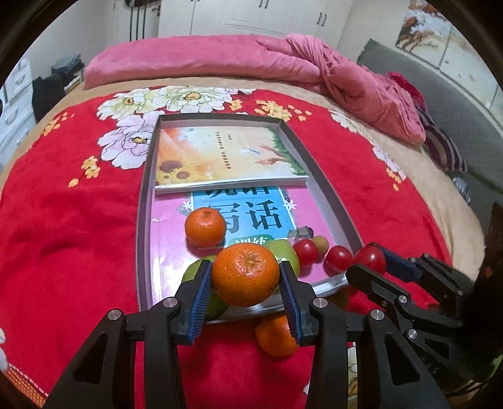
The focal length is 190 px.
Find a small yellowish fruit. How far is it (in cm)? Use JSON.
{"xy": [321, 243], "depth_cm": 19.5}
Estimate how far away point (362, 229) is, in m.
0.244
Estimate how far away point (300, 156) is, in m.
0.292
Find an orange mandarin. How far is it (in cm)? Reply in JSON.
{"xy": [246, 274], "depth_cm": 10.1}
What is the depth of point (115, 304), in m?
0.135
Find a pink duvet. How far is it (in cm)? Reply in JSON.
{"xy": [251, 60], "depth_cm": 52.0}
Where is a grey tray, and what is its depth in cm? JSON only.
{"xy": [143, 220], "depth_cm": 16.9}
